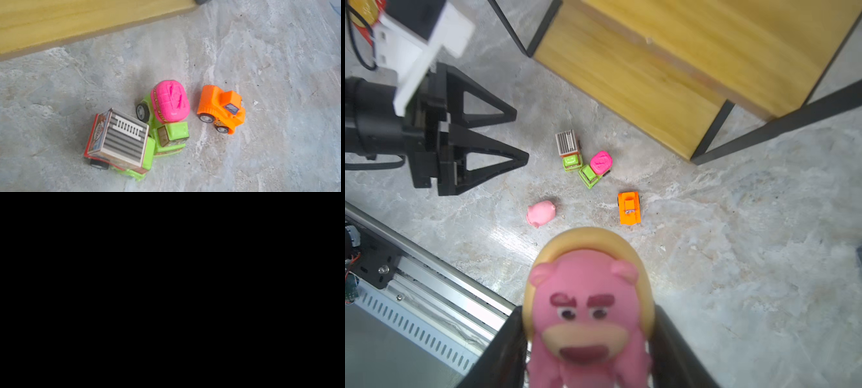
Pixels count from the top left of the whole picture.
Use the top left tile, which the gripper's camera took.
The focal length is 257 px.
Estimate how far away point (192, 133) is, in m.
0.231
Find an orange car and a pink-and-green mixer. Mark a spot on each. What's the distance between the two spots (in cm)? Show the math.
Orange car: pixel (221, 108), depth ~ 22.6 cm
Pink-and-green mixer: pixel (166, 106), depth ~ 18.4 cm
Gap in the image plane ~ 5.4 cm
Depth gap = 22.6 - 18.4 = 4.2 cm
Total distance = sqrt(gap in the image plane**2 + depth gap**2) = sqrt(5.4**2 + 4.2**2) = 6.8 cm
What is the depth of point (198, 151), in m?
0.228
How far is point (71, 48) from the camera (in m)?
0.195
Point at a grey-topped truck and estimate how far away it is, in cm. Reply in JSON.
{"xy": [120, 143], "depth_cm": 15.1}
